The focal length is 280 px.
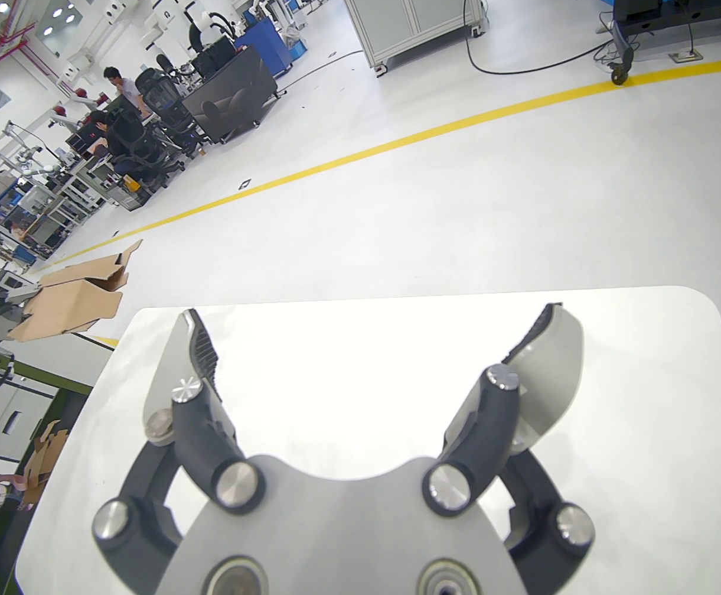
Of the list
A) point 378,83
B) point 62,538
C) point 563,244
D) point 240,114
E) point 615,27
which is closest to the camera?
point 62,538

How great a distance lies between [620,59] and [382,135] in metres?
1.324

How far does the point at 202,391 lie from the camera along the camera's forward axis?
0.079m

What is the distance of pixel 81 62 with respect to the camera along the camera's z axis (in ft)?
11.743

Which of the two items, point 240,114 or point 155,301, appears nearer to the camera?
point 155,301

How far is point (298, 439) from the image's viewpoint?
33.5cm

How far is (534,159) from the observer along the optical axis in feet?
3.858

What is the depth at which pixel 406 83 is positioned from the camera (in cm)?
210.7

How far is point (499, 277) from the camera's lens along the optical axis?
0.975 meters

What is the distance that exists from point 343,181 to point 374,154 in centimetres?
26.5

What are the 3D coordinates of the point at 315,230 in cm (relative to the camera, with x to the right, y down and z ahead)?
(-27.2, -38.0, 159.6)

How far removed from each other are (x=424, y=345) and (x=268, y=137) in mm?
3130

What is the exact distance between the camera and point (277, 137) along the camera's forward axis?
2.643 metres

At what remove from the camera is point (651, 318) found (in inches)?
9.45

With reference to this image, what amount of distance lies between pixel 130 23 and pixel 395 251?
17.703 ft

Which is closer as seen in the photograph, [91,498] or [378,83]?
[91,498]

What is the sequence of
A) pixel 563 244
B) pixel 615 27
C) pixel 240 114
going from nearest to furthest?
pixel 563 244 → pixel 615 27 → pixel 240 114

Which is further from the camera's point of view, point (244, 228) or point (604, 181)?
point (244, 228)

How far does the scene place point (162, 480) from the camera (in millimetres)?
72

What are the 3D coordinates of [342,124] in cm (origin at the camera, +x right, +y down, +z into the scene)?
(-16.2, -137.7, 218.1)

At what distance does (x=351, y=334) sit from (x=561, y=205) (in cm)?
105.6

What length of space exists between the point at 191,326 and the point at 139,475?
1.88 inches

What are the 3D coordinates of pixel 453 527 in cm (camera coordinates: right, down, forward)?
(1.8, 4.4, 5.3)
